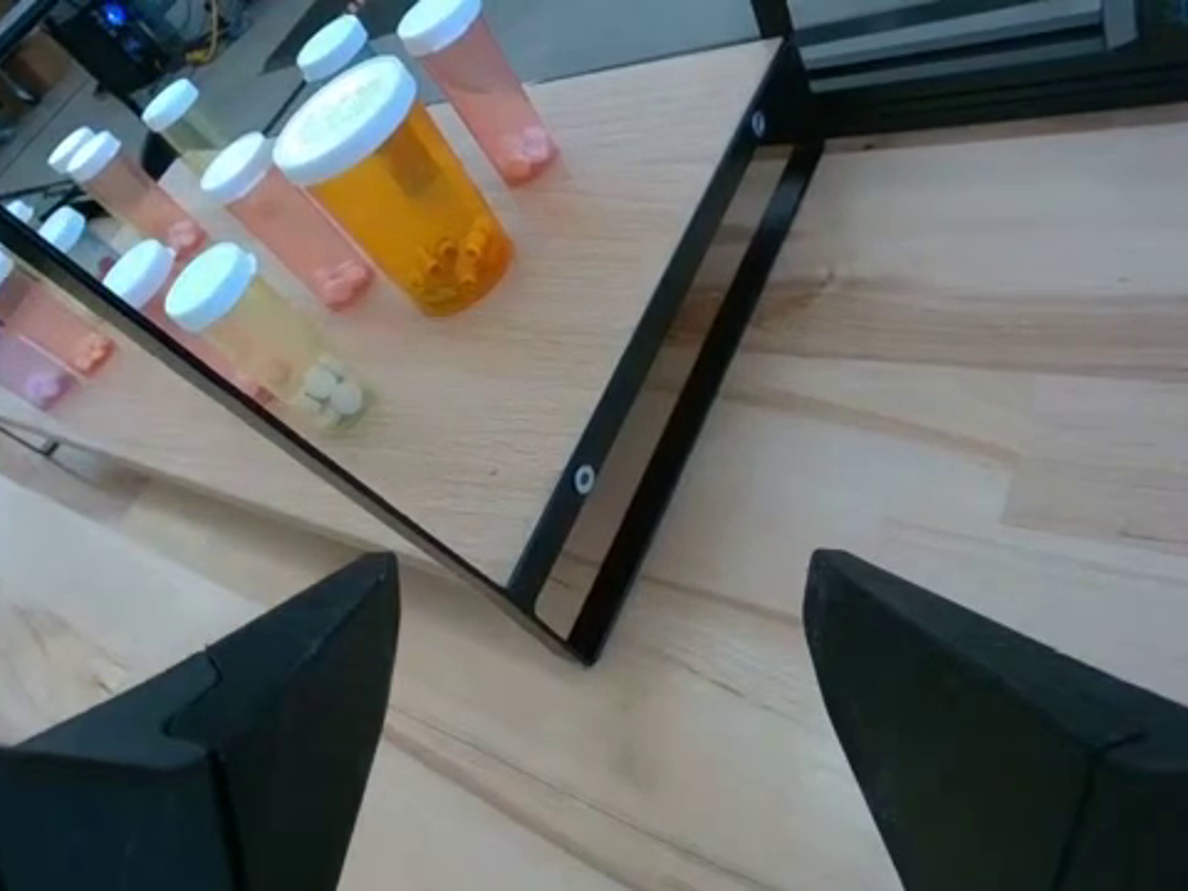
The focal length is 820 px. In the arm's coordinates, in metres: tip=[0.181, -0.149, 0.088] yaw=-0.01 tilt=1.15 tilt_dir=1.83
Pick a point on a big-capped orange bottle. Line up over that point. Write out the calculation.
Big-capped orange bottle: pixel (392, 184)
Spot straight below the gripper: (805, 799)
Error right in the picture ≈ -0.045 m
Error up in the picture ≈ 0.124 m
Picture right, in the arm's axes = (cos(yaw), sin(yaw)) = (cos(-0.01), sin(-0.01)) = (1.000, -0.010)
Picture up, in the arm's axes = (-sin(yaw), cos(yaw)) = (0.010, 1.000)
Move = error right × picture right + error up × picture up = -0.045 × (1.000, -0.010) + 0.124 × (0.010, 1.000) = (-0.044, 0.124) m
Target = tip + move = (0.181, -0.149) + (-0.044, 0.124) = (0.137, -0.025) m
Length of the move = √((-0.044)² + 0.124²) = 0.132 m
Lined up already (within 0.02 m)? 0.132 ≥ 0.02, so no
